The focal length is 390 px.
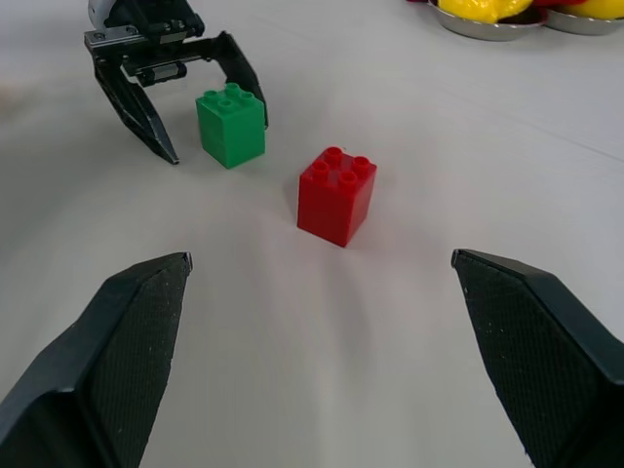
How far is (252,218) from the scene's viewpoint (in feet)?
0.755

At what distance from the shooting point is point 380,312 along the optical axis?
0.187 m

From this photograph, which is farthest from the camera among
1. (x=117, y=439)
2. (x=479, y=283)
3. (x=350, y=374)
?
(x=350, y=374)

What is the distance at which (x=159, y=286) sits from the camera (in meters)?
0.081

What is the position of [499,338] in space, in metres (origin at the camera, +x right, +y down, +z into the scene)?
(0.041, 0.022, 0.080)

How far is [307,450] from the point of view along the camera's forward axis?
143mm

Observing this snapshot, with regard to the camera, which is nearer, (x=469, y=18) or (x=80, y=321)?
(x=80, y=321)

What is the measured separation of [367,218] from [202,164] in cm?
11.8

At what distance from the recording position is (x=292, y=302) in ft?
0.624

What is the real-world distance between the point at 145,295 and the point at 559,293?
7.7cm

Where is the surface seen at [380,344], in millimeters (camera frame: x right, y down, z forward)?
(34, 51, 174)

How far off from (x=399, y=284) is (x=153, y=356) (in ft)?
0.481

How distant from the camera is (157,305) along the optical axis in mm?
79

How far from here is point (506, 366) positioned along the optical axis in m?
0.077

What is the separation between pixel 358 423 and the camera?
0.149 meters

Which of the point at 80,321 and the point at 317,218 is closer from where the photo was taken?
the point at 80,321

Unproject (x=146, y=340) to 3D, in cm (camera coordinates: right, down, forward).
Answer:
(-3.0, 2.1, 7.3)

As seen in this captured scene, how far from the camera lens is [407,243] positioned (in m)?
0.219

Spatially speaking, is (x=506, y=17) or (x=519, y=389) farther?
(x=506, y=17)

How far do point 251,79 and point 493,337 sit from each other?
9.71 inches

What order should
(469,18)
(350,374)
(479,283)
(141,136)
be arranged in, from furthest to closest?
(469,18), (141,136), (350,374), (479,283)
